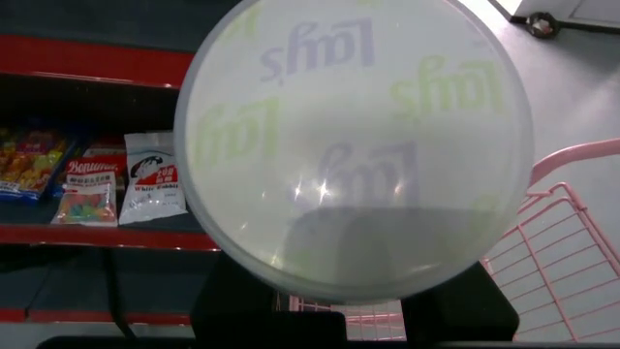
relative depth the spot at x=562, y=134 wrt the spot at x=185, y=274: 97.8 centimeters.
nearer the camera, the spot at x=79, y=49 or the spot at x=155, y=324: The spot at x=79, y=49.
the spot at x=16, y=272 range from camera: 97.1 centimeters.
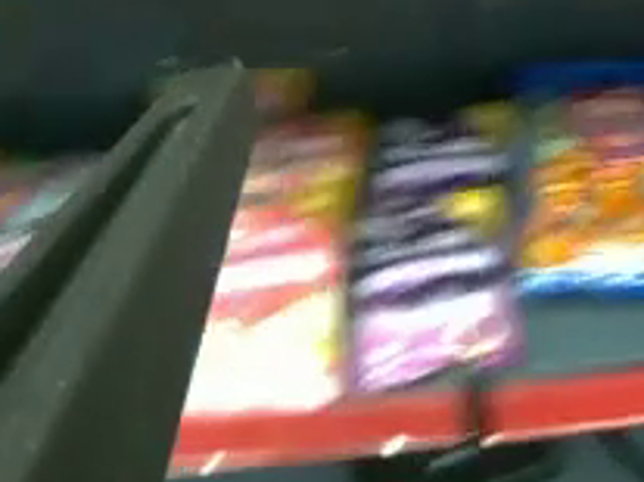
the spot at x=48, y=10 range from camera: 88.7 centimeters.
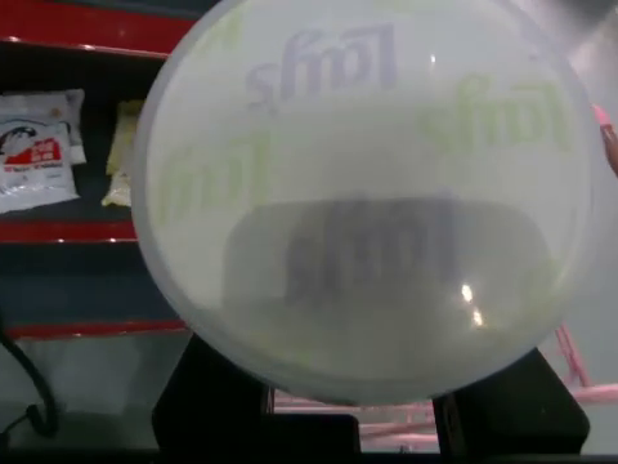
the spot at x=57, y=182 range from camera: 73.2 centimeters.
